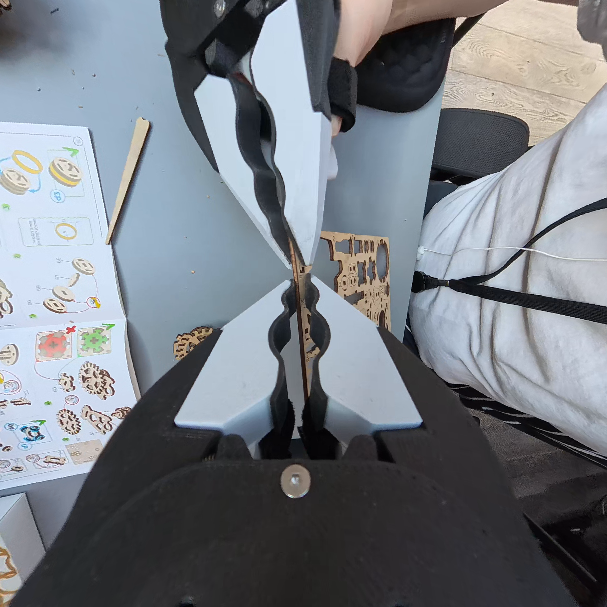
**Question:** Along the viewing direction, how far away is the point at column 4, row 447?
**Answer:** 222 millimetres

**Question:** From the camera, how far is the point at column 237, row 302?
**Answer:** 254 millimetres

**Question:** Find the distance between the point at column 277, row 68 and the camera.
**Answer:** 106 millimetres

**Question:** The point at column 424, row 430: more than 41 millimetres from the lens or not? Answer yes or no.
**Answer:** yes

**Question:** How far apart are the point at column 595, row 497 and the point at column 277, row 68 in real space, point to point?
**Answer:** 3159 millimetres

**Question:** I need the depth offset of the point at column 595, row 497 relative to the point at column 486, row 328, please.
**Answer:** 1554 millimetres

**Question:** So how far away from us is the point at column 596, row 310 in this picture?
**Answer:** 211 millimetres

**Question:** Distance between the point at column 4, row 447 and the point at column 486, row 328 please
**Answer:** 500 millimetres

